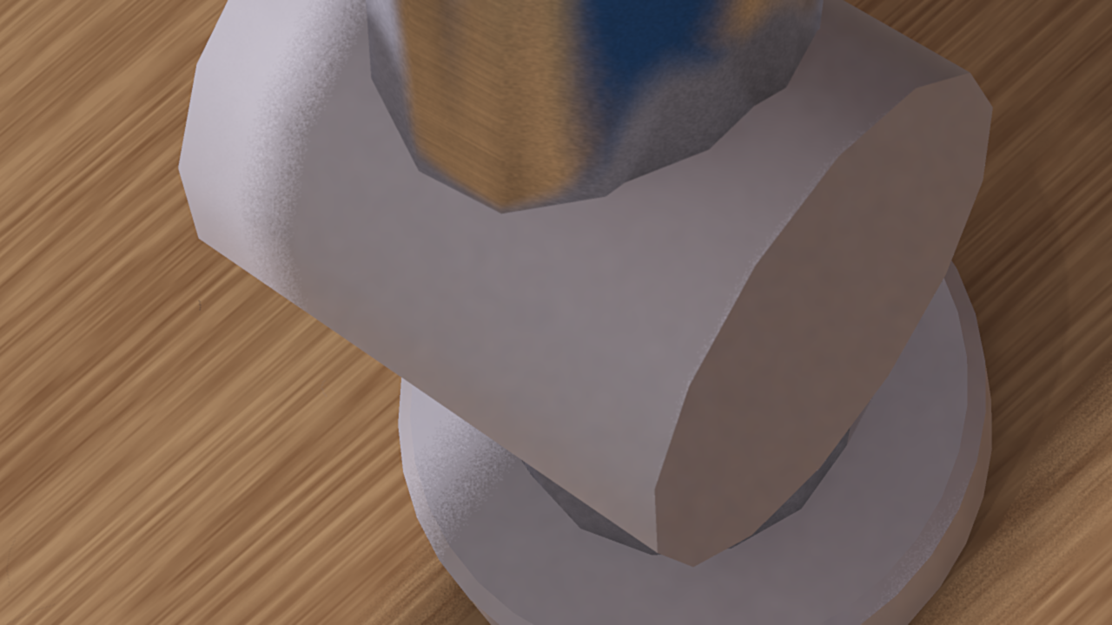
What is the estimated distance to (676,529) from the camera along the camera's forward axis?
0.51 metres

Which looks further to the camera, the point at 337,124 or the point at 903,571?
the point at 903,571

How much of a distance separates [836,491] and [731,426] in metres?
0.14

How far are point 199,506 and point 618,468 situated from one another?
23.7 cm

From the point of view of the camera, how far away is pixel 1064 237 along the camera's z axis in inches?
26.86

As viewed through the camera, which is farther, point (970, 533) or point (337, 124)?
point (970, 533)

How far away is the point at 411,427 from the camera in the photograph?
25.99 inches

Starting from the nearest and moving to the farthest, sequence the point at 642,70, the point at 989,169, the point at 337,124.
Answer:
the point at 642,70 < the point at 337,124 < the point at 989,169

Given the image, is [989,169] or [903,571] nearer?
[903,571]

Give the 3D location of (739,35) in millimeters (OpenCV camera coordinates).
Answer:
(31, -47, 458)

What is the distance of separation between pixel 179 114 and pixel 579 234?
0.953 feet

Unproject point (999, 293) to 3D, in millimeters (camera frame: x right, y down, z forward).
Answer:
(111, -5, 680)

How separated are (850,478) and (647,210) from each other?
0.18 meters

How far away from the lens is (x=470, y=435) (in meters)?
0.66

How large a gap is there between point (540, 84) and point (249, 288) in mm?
278

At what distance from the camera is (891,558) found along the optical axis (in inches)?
24.57

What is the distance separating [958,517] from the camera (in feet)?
2.08

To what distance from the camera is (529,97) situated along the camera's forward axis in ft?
1.51

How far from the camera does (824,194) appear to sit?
1.559ft

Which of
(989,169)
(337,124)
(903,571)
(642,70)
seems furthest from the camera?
(989,169)

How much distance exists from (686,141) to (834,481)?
18.0 centimetres

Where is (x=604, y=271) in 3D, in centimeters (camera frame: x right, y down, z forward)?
(0.8, -0.7, 47.8)

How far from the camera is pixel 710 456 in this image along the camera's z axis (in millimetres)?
501
